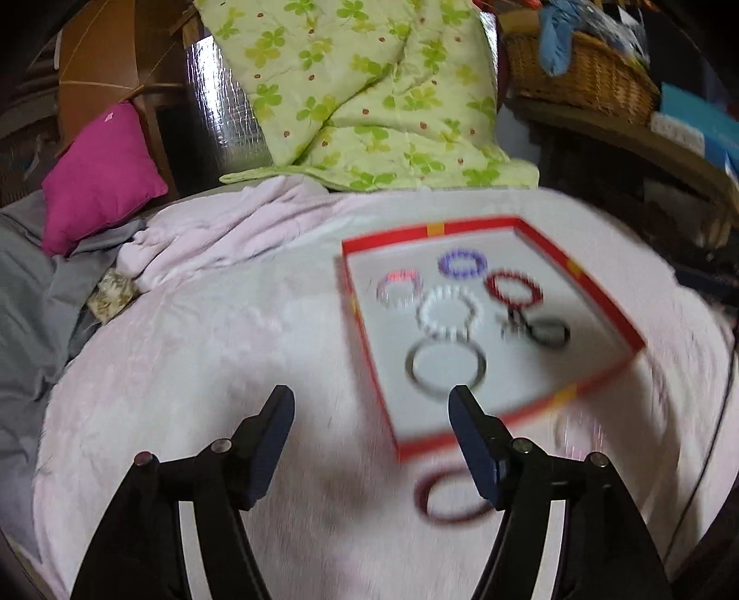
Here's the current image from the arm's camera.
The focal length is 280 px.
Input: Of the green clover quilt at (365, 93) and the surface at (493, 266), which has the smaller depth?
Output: surface at (493, 266)
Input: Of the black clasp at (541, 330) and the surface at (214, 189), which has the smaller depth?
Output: black clasp at (541, 330)
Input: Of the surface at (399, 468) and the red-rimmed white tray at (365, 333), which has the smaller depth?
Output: surface at (399, 468)
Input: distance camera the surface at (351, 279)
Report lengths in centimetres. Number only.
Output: 31.5
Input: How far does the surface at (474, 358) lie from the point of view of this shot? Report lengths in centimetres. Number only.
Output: 22.5
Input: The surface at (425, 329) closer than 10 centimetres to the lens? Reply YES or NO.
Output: NO
